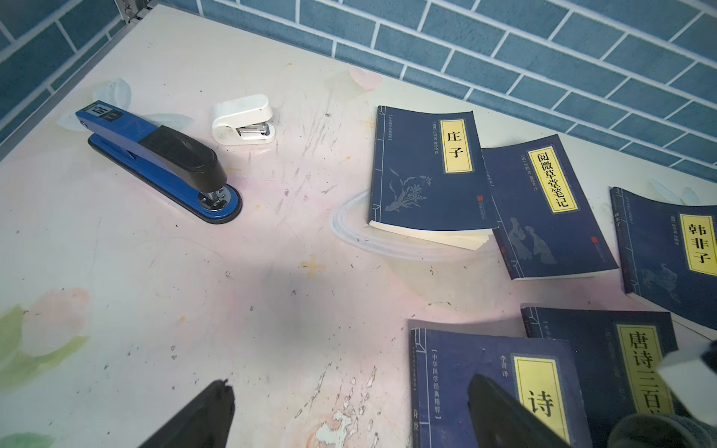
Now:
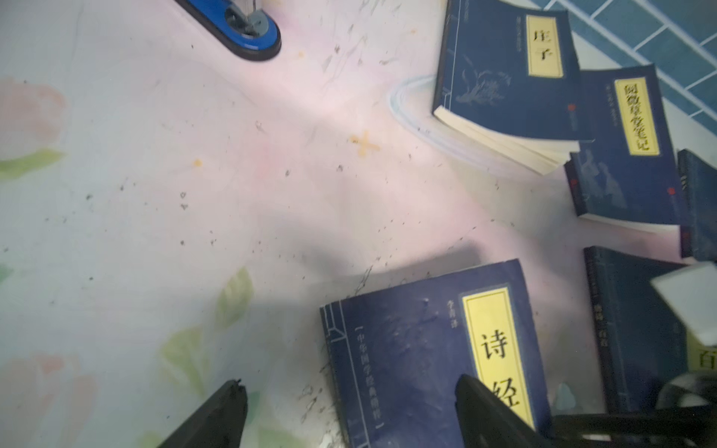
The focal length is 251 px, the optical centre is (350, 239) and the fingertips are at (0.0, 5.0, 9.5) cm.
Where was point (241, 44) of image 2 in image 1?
[211, 217]
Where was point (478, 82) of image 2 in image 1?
[404, 189]
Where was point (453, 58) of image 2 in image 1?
[381, 175]
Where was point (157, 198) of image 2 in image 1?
[153, 356]
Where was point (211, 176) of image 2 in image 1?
[193, 326]
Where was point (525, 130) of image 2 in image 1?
[444, 224]
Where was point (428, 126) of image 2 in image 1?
[366, 234]
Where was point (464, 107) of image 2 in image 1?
[393, 215]
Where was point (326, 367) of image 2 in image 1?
out of view
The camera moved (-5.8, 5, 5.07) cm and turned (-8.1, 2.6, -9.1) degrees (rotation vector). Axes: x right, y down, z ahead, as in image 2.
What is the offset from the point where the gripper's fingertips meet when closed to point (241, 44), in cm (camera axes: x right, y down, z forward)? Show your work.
Match in image 1: (211, 217)
Lens distortion: small, but non-square pixels can throw off triangulation
Depth: about 17.0 cm
Right of the camera: about -7.4 cm
Down from the camera: about -12.4 cm
From the fingertips = (right, down, depth) - fingertips = (-7.4, -12.4, 17.0) - (0.0, 5.0, 9.5) = (-7.4, -17.4, 7.5) cm
If I closed now, would that point be between the fingertips? no
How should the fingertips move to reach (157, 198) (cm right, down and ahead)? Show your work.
Match in image 1: (153, 356)
Lens distortion: small, but non-square pixels can throw off triangulation
Depth: about 13.6 cm
Right of the camera = (x - centre x) * depth / focal length = (157 - 350) * 13.6 / 251 = -10.5 cm
Down from the camera = (y - centre y) * depth / focal length = (198 - 239) * 13.6 / 251 = -2.2 cm
From the fingertips = (right, down, depth) - fingertips = (-10.5, -2.2, 13.6) - (0.0, 5.0, 9.5) = (-10.5, -7.2, 4.1) cm
If I closed now, would that point be between the fingertips? no
